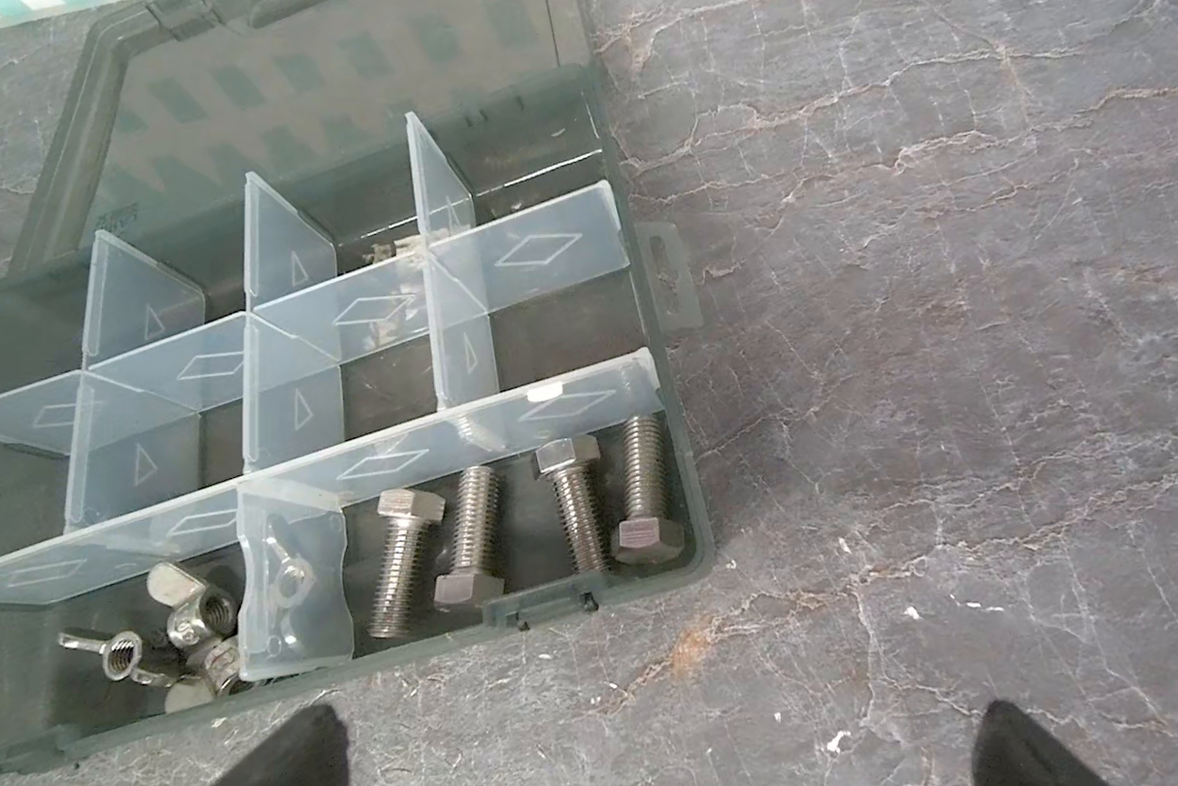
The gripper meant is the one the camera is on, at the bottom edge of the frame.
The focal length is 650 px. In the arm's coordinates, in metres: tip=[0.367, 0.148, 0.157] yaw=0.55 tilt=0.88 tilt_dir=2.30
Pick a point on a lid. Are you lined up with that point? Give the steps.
Lid: at (349, 52)
Going straight down, the gripper lands at: (742, 704)
Offset right in the picture ≈ -0.202 m
Offset up in the picture ≈ 0.314 m
Picture right, in the arm's axes = (cos(yaw), sin(yaw)) = (cos(0.55), sin(0.55)) = (0.853, 0.523)
Picture up, in the arm's axes = (-sin(yaw), cos(yaw)) = (-0.523, 0.853)
Move = offset right × picture right + offset up × picture up = -0.202 × (0.853, 0.523) + 0.314 × (-0.523, 0.853) = (-0.337, 0.162) m
Target = tip + move = (0.367, 0.148) + (-0.337, 0.162) = (0.030, 0.310) m
Length of the move = √((-0.337)² + 0.162²) = 0.374 m
Lined up (within 0.02 m)? 0.374 ≥ 0.02, so no
